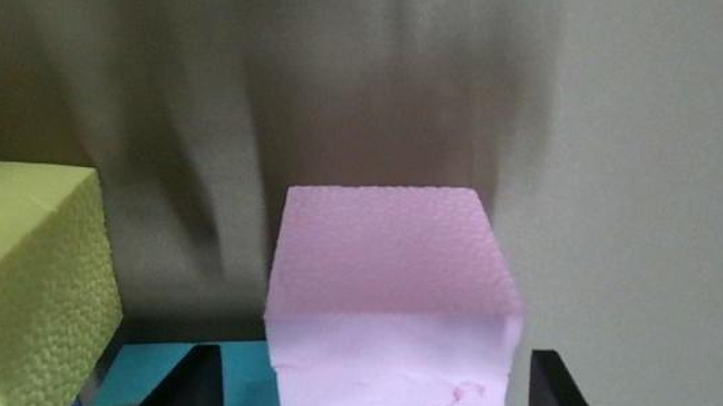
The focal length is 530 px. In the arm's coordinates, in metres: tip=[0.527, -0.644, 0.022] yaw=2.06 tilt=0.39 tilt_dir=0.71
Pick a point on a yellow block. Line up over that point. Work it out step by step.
Yellow block: pixel (31, 295)
Spot straight below the gripper: (377, 377)
Gap right in the picture ≈ -0.082 m
Gap up in the picture ≈ 0.049 m
Picture right, in the arm's axes = (cos(yaw), sin(yaw)) = (cos(2.06), sin(2.06)) = (-0.470, 0.883)
Picture up, in the arm's axes = (-sin(yaw), cos(yaw)) = (-0.883, -0.470)
Move = gap right · picture right + gap up · picture up = -0.082 · (-0.470, 0.883) + 0.049 · (-0.883, -0.470) = (-0.005, -0.095) m
Target = tip + move = (0.527, -0.644) + (-0.005, -0.095) = (0.522, -0.739) m
Distance to move = √((-0.005)² + (-0.095)²) = 0.095 m
Lined up before the move (within 0.02 m)? 0.095 ≥ 0.02, so no
